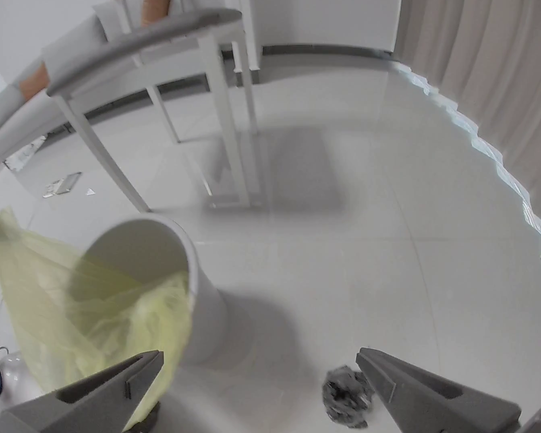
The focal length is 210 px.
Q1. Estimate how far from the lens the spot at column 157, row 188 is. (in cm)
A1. ~66.8 centimeters

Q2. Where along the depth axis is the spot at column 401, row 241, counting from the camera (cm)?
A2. ~48.7 centimeters

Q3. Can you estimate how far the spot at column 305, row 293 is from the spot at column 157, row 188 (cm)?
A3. ~58.8 centimeters

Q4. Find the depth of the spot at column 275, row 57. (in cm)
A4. ~153.7 centimeters

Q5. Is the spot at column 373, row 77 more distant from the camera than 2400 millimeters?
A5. no

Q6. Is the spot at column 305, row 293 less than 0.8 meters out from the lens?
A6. yes

